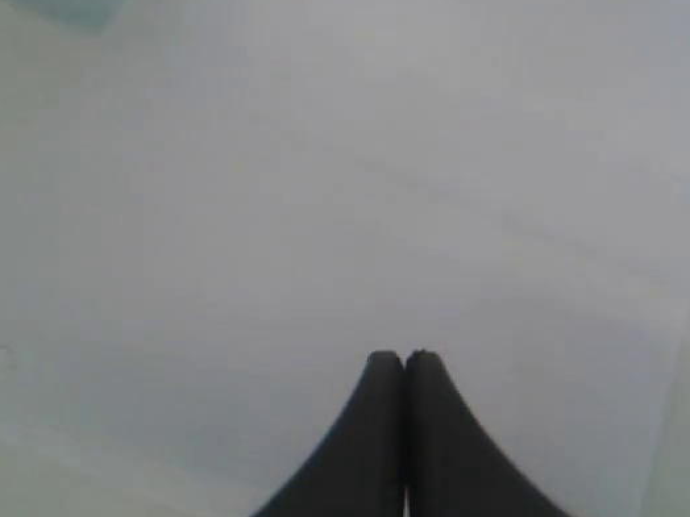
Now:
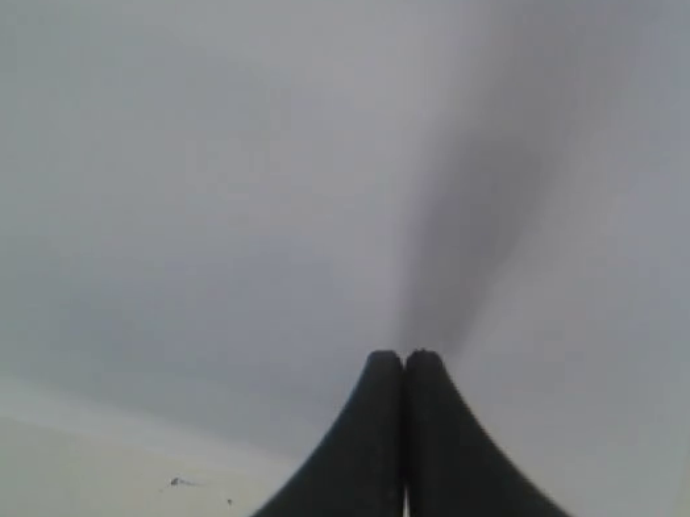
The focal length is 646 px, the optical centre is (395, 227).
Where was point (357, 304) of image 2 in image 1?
hidden
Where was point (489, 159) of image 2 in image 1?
[491, 331]
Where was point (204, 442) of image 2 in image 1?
out of view
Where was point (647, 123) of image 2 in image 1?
[597, 317]
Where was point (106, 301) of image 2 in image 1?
[209, 408]
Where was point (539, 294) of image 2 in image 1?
[524, 431]
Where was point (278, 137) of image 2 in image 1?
[349, 301]
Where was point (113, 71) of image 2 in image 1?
[244, 248]
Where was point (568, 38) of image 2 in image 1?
[545, 257]
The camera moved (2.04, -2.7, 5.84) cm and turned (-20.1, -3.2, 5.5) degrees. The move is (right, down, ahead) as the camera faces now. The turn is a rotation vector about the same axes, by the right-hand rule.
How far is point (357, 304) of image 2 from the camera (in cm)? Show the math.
Match in image 1: hidden, so can't triangulate
Depth by eye: about 13.7 cm
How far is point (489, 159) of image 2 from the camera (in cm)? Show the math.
Match in image 1: (491, 331)
Lens distortion: small
Without the rotation = (491, 331) rotated by (20.1, 3.2, -5.5) degrees = (528, 90)
Parallax in y = 90 - 159 = -69 px
Pixels from centre = 90 - 227 = -137 px
Depth = (focal length * move down - pixels from centre * move ahead) / parallax = (646 * (-2.7) - (-137) * 5.84) / (-69) = (-1744.2 - (-800.08)) / (-69) = -944.12 / (-69) = 13.7 cm
